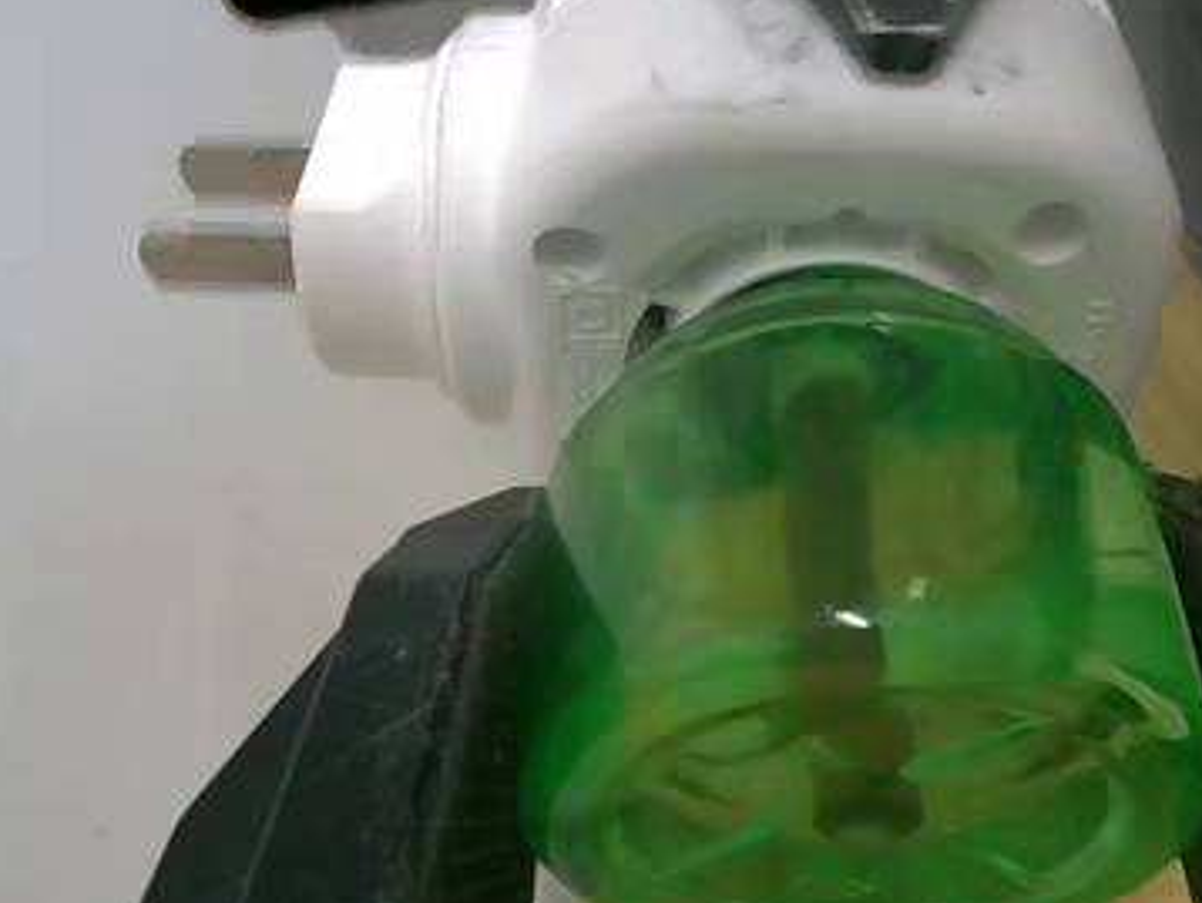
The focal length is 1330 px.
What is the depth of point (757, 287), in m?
0.089
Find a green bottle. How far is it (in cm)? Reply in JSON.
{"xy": [861, 683], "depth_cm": 6.9}
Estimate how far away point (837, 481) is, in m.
0.075
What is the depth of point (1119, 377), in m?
0.099
